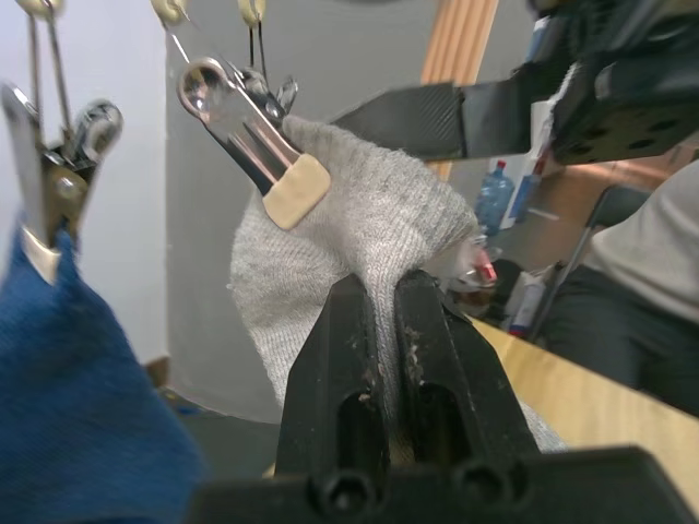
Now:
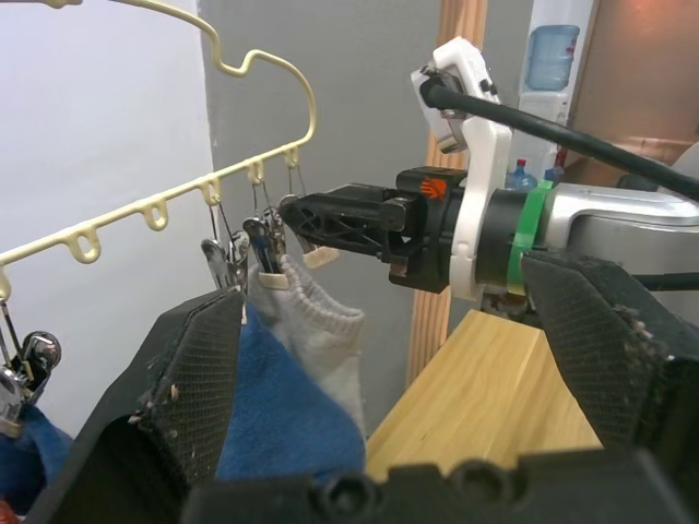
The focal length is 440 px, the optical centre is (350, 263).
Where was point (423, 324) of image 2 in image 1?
hidden
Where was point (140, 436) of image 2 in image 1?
on the gripper
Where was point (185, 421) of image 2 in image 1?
on the gripper
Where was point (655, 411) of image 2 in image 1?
on the gripper
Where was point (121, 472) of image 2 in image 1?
on the gripper
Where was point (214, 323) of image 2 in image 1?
on the gripper
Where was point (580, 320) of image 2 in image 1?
on the gripper
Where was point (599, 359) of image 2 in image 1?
on the gripper
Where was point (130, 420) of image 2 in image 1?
on the gripper
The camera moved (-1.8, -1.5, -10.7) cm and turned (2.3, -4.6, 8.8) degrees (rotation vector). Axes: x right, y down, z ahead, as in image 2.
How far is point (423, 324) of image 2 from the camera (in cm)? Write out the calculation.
Same point in image 1: hidden, so can't triangulate
Estimated depth ≈ 60.4 cm
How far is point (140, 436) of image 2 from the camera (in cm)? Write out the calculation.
Same point in image 1: it moves with the camera, so can't triangulate
Estimated depth ≈ 6.2 cm
